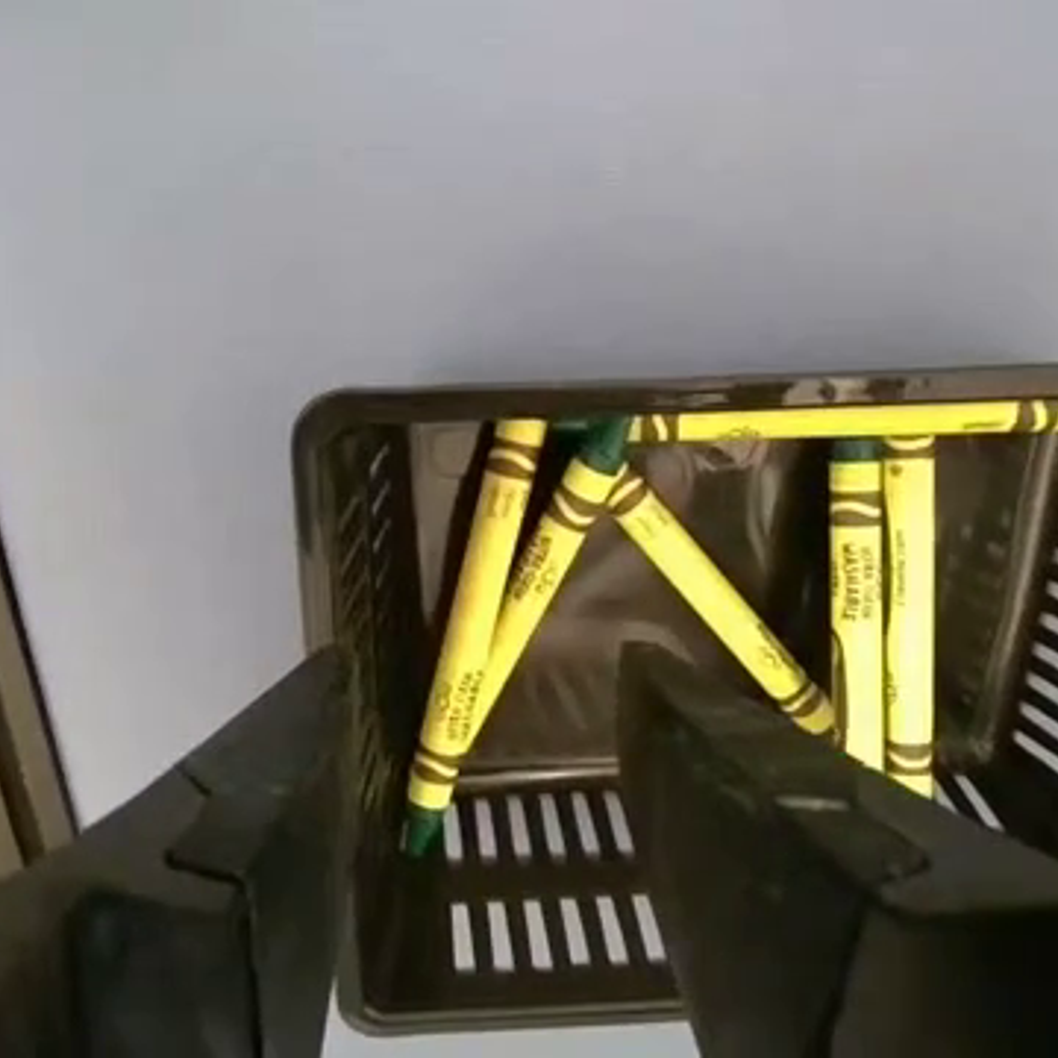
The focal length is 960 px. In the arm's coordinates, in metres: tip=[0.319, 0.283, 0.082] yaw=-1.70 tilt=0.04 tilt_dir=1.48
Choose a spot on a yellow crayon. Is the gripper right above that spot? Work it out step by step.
Yellow crayon: pixel (636, 504)
Going straight down, the gripper lands at: (486, 501)
Error right in the image: about 0.028 m
Error up in the image: about -0.002 m
Image right, in the arm's axes = (cos(yaw), sin(yaw)) = (cos(-1.70), sin(-1.70)) = (-0.129, -0.992)
Image up, in the arm's axes = (-sin(yaw), cos(yaw)) = (0.992, -0.129)
Move = error right * image right + error up * image up = 0.028 * (-0.129, -0.992) + (-0.002) * (0.992, -0.129) = (-0.006, -0.028) m
Target = tip + move = (0.319, 0.283) + (-0.006, -0.028) = (0.313, 0.255) m
Length of the move = sqrt((-0.006)^2 + (-0.028)^2) = 0.029 m
Lined up (within 0.02 m)? 0.029 >= 0.02, so no
